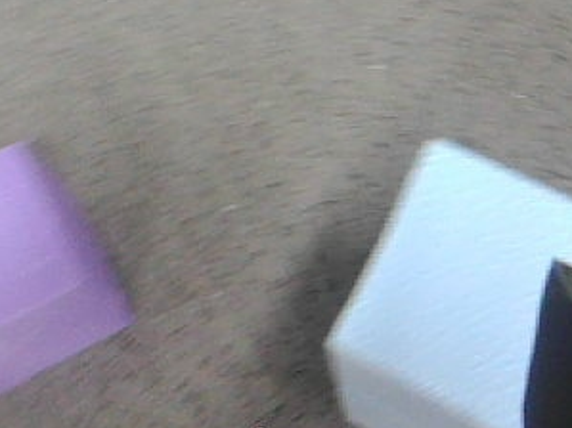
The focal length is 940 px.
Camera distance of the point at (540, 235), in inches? approximately 8.9 in
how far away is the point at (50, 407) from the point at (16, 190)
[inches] approximately 3.4 in
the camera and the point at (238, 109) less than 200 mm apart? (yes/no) no
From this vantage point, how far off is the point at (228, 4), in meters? approximately 0.398 m
